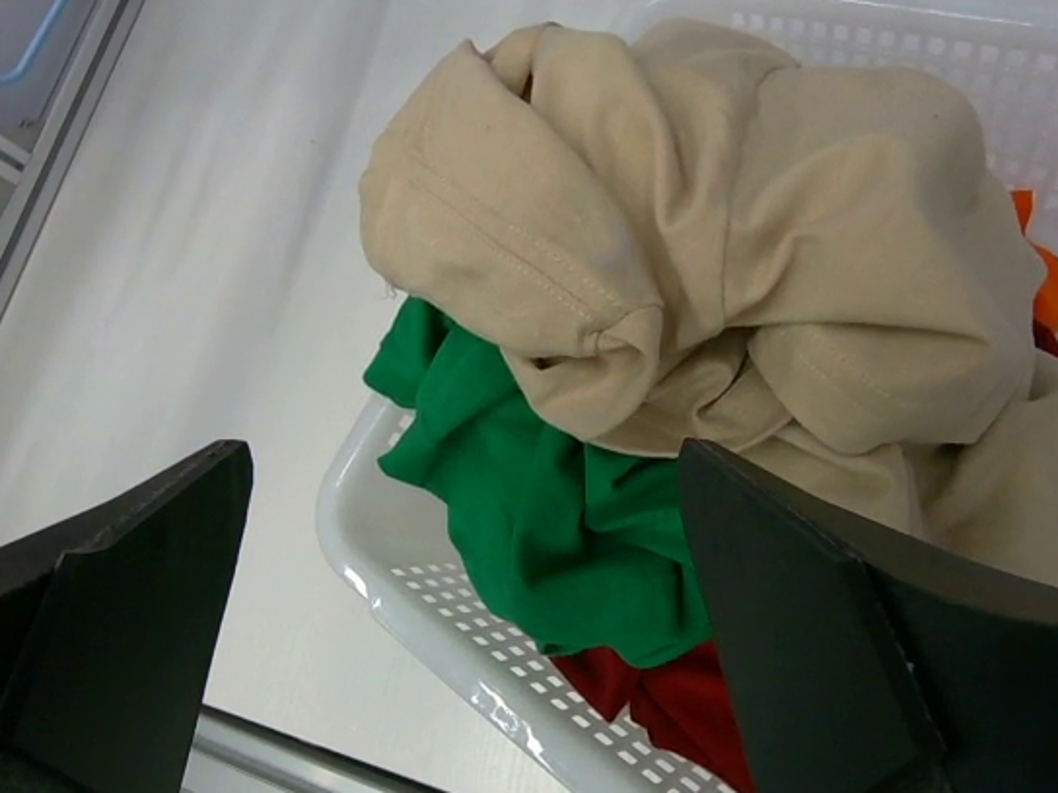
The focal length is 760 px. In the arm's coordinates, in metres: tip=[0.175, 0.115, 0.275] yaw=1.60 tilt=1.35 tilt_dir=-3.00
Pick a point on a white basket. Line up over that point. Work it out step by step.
White basket: at (850, 28)
Where the gripper would land: (624, 553)
Offset right in the image ≈ 0.113 m
Offset up in the image ≈ 0.238 m
Image right, in the arm's axes = (cos(yaw), sin(yaw)) = (cos(1.60), sin(1.60)) = (-0.029, 1.000)
Image up, in the arm's axes = (-sin(yaw), cos(yaw)) = (-1.000, -0.029)
Move = offset right × image right + offset up × image up = 0.113 × (-0.029, 1.000) + 0.238 × (-1.000, -0.029) = (-0.241, 0.106) m
Target = tip + move = (0.175, 0.115) + (-0.241, 0.106) = (-0.066, 0.221) m
Length of the move = √((-0.241)² + 0.106²) = 0.263 m
Lined up before the move (within 0.02 m)? 0.263 ≥ 0.02, so no
